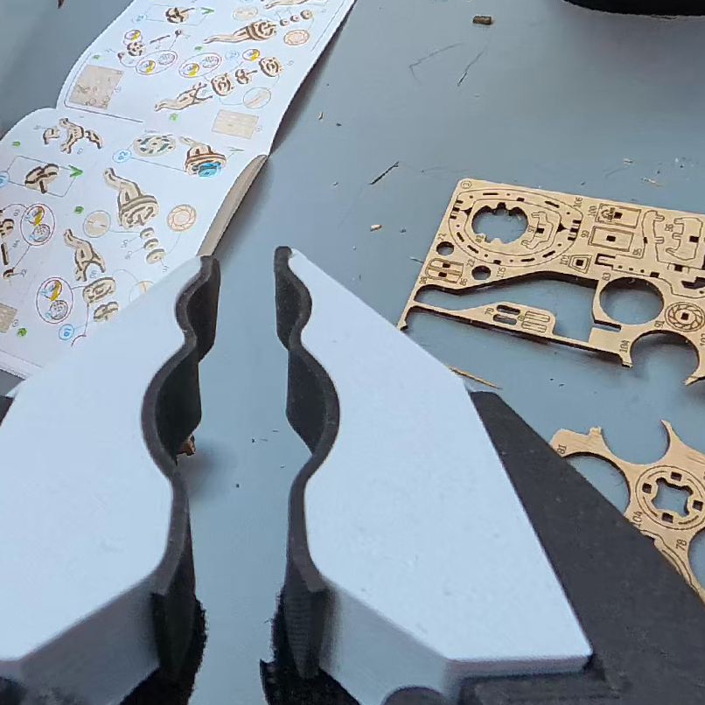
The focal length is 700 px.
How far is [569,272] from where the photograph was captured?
0.301 meters

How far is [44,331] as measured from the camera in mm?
314

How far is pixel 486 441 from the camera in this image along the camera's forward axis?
9.1cm

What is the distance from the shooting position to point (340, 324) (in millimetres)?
110

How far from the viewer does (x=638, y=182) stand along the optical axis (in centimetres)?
32.7

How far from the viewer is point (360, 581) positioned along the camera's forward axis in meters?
0.072

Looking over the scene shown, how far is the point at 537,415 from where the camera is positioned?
282 mm

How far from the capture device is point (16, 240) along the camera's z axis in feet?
1.089
